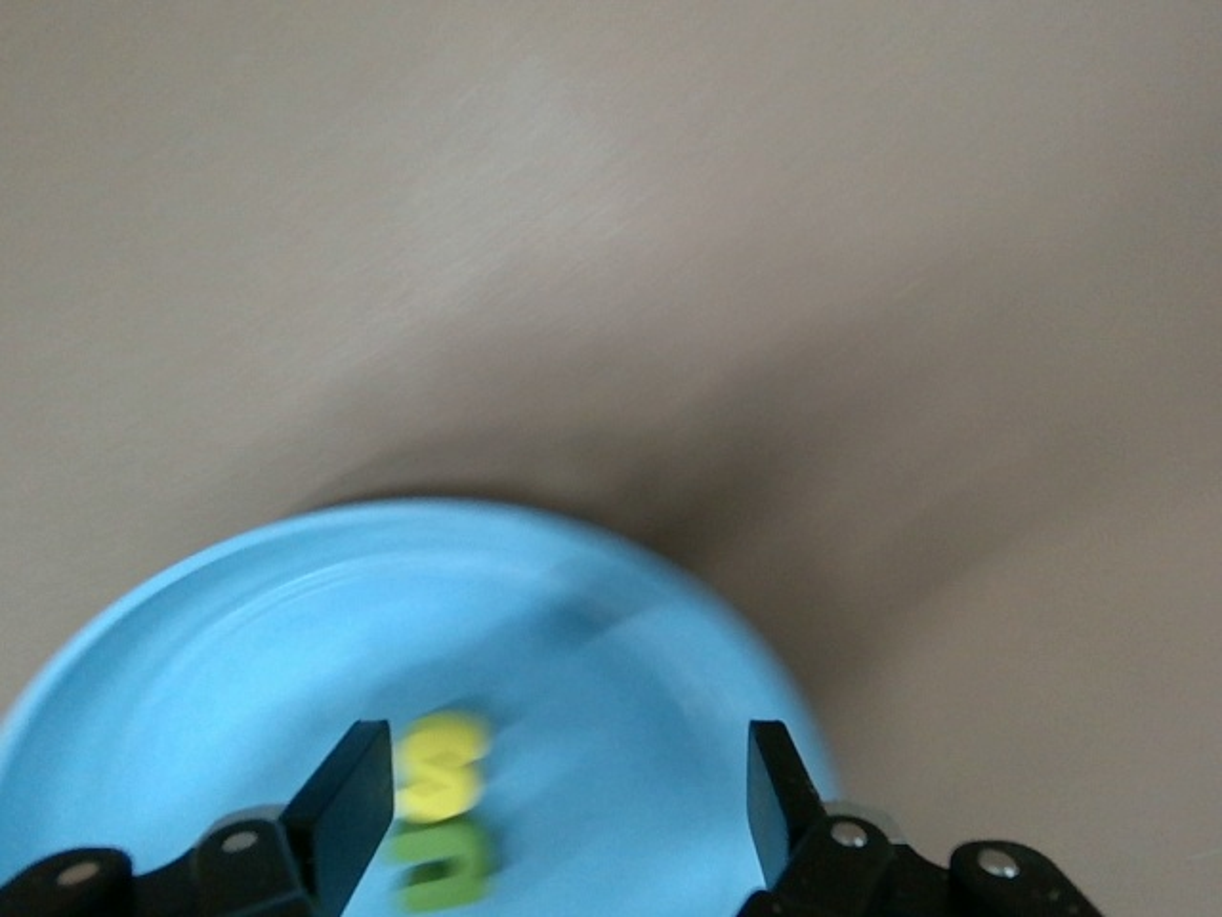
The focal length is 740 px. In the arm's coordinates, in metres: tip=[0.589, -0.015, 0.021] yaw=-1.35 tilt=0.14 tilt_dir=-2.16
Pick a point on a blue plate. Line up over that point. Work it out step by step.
Blue plate: at (631, 648)
Spot straight below the gripper: (567, 696)
Gap right in the picture ≈ 0.016 m
Gap up in the picture ≈ 0.013 m
Picture right, in the arm's axes = (cos(yaw), sin(yaw)) = (cos(-1.35), sin(-1.35)) = (0.219, -0.976)
Picture up, in the arm's axes = (-sin(yaw), cos(yaw)) = (0.976, 0.219)
Move = gap right × picture right + gap up × picture up = 0.016 × (0.219, -0.976) + 0.013 × (0.976, 0.219) = (0.016, -0.013) m
Goal = tip + move = (0.589, -0.015) + (0.016, -0.013) = (0.605, -0.028) m
Length of the move = √(0.016² + (-0.013)²) = 0.021 m
Lined up to begin with (within 0.02 m)? 0.021 ≥ 0.02, so no
